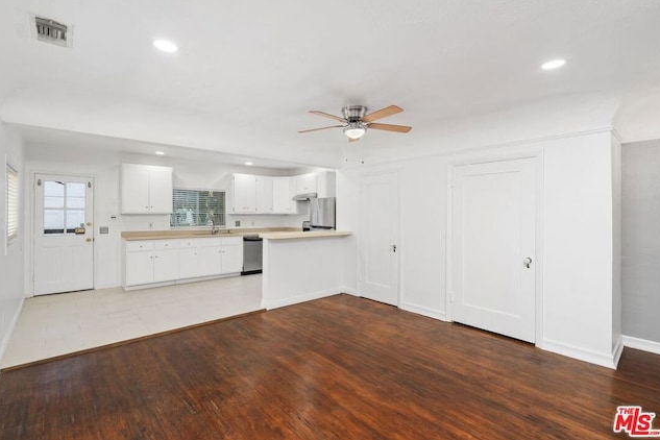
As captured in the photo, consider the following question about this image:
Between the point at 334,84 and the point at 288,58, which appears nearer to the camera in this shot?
the point at 288,58

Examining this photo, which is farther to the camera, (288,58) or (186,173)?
(186,173)

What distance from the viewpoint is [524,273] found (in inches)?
140

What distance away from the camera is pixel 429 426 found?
84.2 inches

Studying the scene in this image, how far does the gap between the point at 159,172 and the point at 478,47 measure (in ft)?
18.7

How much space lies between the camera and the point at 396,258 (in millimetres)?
4871

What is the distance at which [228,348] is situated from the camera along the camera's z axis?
333 centimetres

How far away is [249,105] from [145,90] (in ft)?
3.07

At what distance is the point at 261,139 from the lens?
14.7ft

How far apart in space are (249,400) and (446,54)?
9.43 ft

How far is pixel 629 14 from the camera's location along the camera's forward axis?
69.0 inches

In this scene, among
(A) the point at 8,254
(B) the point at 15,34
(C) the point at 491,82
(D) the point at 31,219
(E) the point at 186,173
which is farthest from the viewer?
(E) the point at 186,173

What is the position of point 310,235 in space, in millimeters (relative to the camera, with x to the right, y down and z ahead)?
(-308, 232, 5032)

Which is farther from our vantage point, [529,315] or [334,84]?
[529,315]

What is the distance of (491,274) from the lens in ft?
12.5

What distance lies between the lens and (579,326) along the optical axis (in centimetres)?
318

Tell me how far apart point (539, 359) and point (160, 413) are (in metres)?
3.34

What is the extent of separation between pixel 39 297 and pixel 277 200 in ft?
14.7

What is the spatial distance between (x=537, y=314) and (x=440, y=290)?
1.13 meters

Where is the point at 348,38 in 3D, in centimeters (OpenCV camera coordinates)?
(12, -115, 205)

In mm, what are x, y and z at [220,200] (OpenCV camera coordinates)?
(-2417, -429, 7163)

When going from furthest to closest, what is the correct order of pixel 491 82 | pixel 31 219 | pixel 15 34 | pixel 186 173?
1. pixel 186 173
2. pixel 31 219
3. pixel 491 82
4. pixel 15 34

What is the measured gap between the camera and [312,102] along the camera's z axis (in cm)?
320
